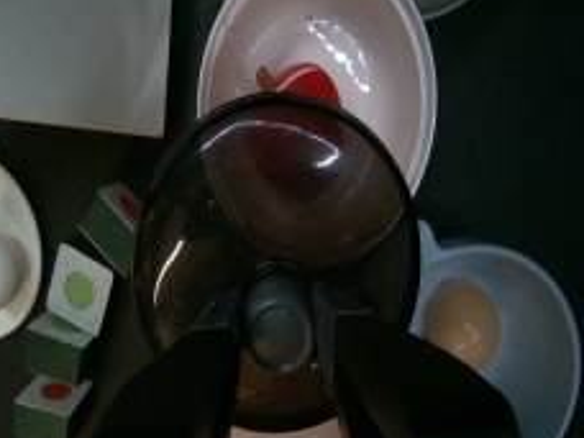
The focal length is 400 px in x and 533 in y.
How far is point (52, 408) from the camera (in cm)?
25.8
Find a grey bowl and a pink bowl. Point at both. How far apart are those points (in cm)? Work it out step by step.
Grey bowl: at (534, 347), depth ≈ 25.7 cm
Pink bowl: at (316, 37), depth ≈ 22.9 cm
Offset in the image plane ≈ 20.0 cm
Depth offset = 25.7 - 22.9 = 2.8 cm
Distance = √(offset in the image plane² + depth offset²) = √(20.0² + 2.8²) = 20.2 cm
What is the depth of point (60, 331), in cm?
25.2
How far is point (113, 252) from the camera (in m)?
0.232
